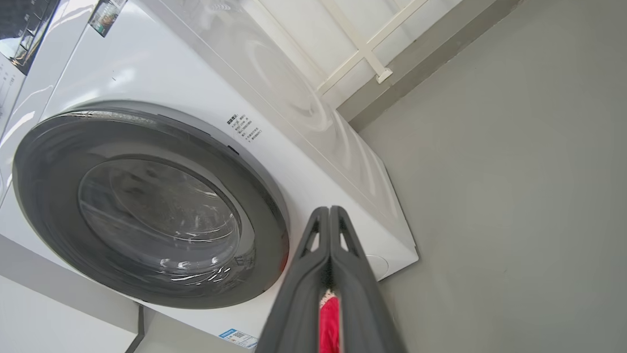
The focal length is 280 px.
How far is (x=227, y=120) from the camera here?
0.432m

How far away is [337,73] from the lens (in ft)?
4.325

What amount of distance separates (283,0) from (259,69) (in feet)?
2.933

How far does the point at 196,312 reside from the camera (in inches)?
28.13

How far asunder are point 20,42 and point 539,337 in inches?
33.41

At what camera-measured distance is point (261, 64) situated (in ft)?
1.872

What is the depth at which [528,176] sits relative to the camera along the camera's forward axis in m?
0.572

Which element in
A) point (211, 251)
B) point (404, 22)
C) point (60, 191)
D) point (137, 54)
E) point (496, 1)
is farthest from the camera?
point (404, 22)

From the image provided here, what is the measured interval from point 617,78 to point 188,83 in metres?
0.848

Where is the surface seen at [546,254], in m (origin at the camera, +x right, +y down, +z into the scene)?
(0.398, 0.133, 0.447)

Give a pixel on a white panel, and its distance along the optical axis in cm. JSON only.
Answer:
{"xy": [26, 317], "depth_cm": 132.9}

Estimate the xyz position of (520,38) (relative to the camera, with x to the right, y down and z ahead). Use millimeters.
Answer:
(687, -460, 907)

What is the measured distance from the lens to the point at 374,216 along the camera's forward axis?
54.2 centimetres

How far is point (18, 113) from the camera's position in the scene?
16.92 inches

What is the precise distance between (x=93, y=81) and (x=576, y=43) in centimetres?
108.4

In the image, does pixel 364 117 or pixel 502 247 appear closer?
pixel 502 247

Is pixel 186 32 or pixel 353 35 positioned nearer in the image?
pixel 186 32

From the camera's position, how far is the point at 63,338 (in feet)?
4.654
